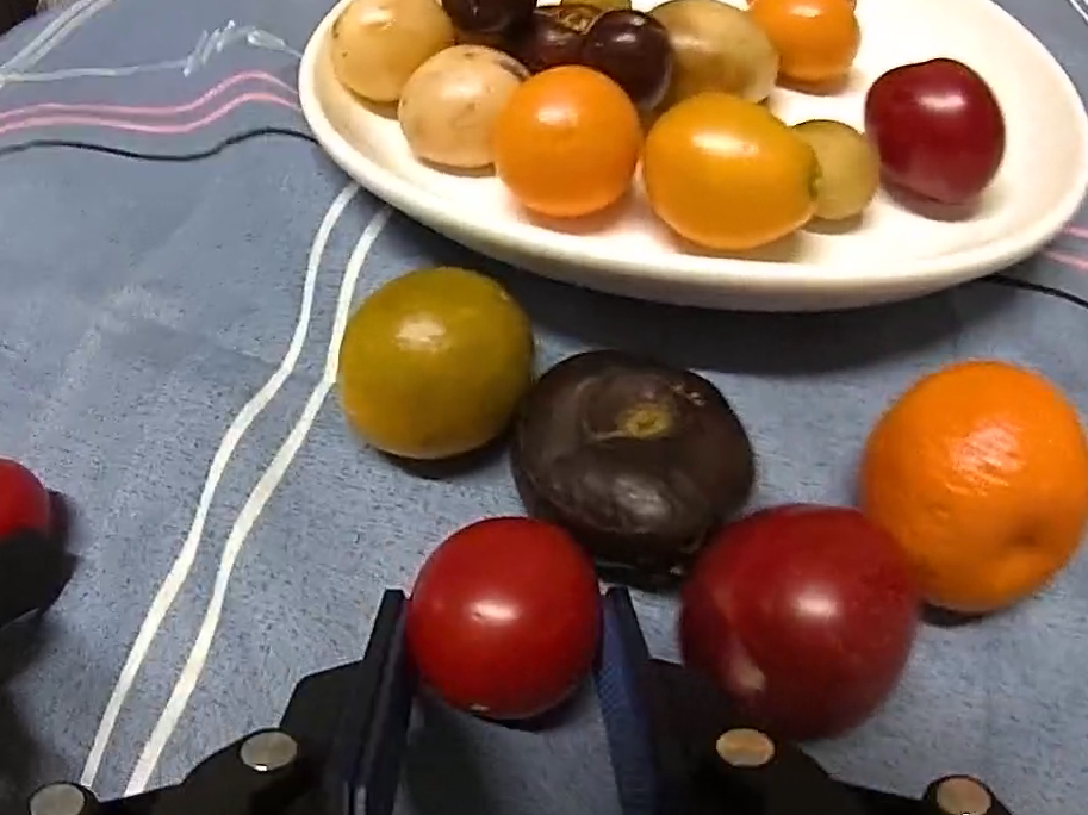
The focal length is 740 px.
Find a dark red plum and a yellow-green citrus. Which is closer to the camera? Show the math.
Dark red plum: at (801, 617), depth ~ 9.4 cm
Yellow-green citrus: at (434, 361), depth ~ 13.2 cm
Depths: 9.4 < 13.2
Closer: dark red plum
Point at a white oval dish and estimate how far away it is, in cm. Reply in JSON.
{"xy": [998, 246], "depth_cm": 12.8}
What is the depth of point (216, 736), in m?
0.123
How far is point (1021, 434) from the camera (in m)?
0.097
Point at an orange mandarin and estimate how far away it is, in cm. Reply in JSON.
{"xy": [980, 484], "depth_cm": 9.7}
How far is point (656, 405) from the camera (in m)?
0.132
